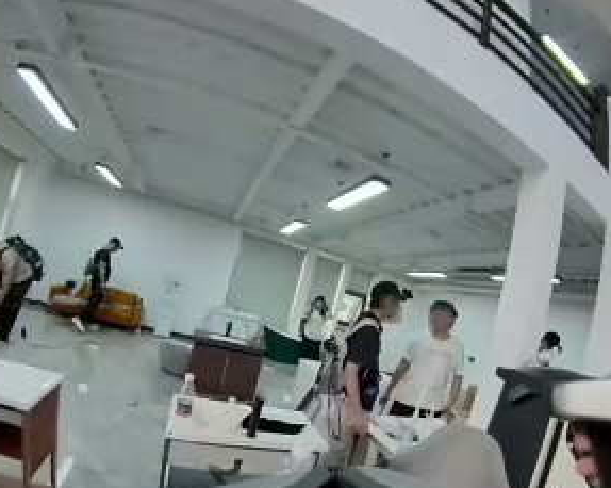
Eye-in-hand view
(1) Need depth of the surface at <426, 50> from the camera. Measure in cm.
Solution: 158.8
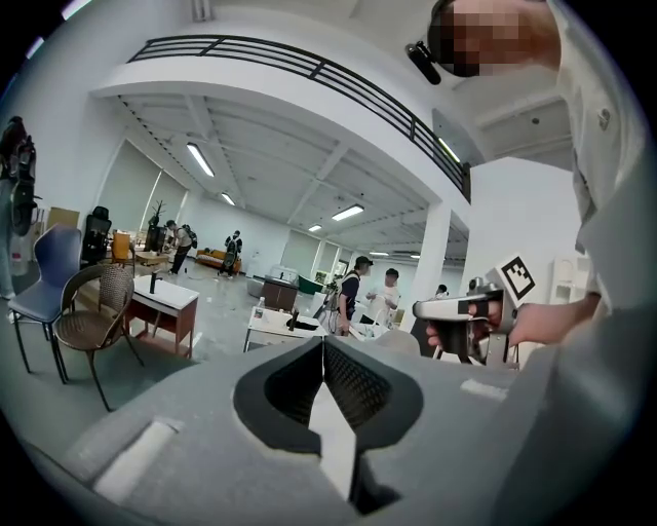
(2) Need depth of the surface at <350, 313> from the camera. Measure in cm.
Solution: 190.6
